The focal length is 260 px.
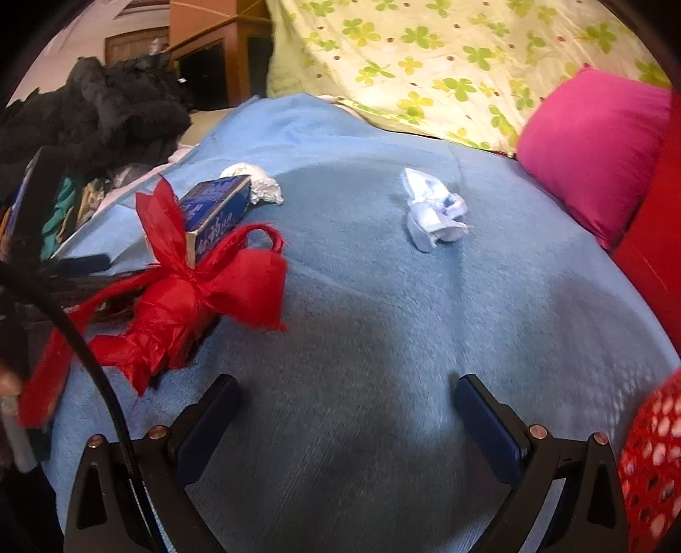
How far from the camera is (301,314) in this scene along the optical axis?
13.8cm

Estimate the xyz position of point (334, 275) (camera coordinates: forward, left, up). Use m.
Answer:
(0.157, 0.006, 0.015)

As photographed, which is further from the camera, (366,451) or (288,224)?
(288,224)

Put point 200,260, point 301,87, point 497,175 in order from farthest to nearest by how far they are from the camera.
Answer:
point 301,87, point 497,175, point 200,260

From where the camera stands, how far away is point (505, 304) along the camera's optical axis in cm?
13.8

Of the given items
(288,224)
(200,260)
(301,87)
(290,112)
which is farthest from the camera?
(301,87)

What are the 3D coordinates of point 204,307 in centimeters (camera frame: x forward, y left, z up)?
(11.3, 6.7, -0.4)

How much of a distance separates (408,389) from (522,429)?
5.4 centimetres

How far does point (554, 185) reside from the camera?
28.4 centimetres

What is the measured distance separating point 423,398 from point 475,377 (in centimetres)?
2.4

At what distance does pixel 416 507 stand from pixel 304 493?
0.043 meters

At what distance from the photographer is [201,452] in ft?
0.213

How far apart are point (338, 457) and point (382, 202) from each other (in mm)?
203

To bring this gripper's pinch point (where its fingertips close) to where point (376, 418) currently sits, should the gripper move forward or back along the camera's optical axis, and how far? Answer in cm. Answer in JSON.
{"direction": "back", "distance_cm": 3.0}

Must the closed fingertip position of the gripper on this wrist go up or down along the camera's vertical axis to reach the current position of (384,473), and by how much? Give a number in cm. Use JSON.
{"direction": "down", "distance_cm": 3.0}

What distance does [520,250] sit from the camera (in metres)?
0.177

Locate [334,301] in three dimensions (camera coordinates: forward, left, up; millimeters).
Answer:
(143, 6, -1)

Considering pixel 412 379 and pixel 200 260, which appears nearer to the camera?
pixel 412 379

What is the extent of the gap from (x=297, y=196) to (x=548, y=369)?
0.806 ft

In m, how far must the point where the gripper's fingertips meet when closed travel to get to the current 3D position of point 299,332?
0.031

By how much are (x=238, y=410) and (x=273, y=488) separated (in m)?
0.038

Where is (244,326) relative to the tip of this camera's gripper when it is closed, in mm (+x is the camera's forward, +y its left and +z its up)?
(3, 55, 22)

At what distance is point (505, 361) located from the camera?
0.113m

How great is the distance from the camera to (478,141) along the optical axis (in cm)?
53.5

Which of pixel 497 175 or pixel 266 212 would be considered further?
pixel 497 175

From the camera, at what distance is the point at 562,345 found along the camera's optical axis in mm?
117

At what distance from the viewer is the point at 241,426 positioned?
0.313 feet
